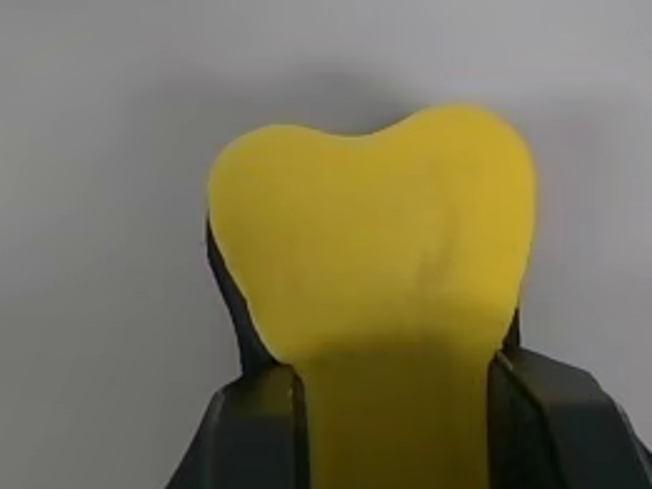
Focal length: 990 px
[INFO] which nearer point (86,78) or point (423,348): point (423,348)
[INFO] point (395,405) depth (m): 0.094
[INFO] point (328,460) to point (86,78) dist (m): 0.072
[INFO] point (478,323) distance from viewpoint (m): 0.097
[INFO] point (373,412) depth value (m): 0.093
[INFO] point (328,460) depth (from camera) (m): 0.091
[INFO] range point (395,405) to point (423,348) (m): 0.006
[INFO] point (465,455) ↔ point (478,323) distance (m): 0.013
